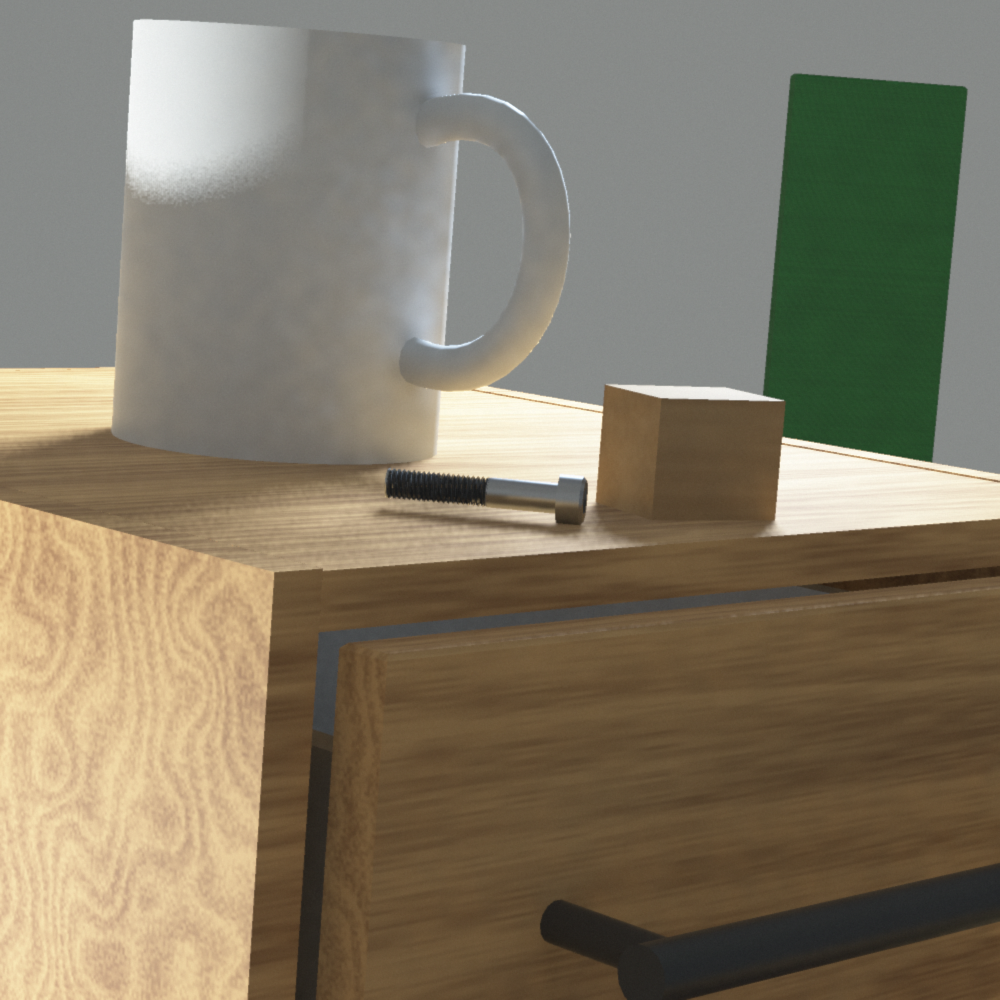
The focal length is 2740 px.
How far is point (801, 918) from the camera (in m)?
0.477
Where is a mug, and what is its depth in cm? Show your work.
Location: (310, 243)
Edges: (122, 235), (568, 259)
Size in pixels = sqrt((568 - 122)^2 + (259 - 235)^2) = 447 px
Real size ≈ 10.0 cm
Distance from the camera = focal length * real size / size in pixels = 2740 * 10.0 / 447 = 61.3 cm
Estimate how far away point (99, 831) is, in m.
0.477
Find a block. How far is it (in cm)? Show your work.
Location: (690, 452)
Edges: (600, 446), (779, 461)
Size in pixels = sqrt((779 - 600)^2 + (461 - 446)^2) = 180 px
Real size ≈ 3.6 cm
Distance from the camera = focal length * real size / size in pixels = 2740 * 3.6 / 180 = 54.8 cm
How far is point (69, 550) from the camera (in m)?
0.480
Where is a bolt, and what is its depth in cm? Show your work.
Location: (494, 492)
Edges: (385, 483), (586, 501)
Size in pixels = sqrt((586 - 385)^2 + (501 - 483)^2) = 202 px
Real size ≈ 3.9 cm
Distance from the camera = focal length * real size / size in pixels = 2740 * 3.9 / 202 = 52.9 cm
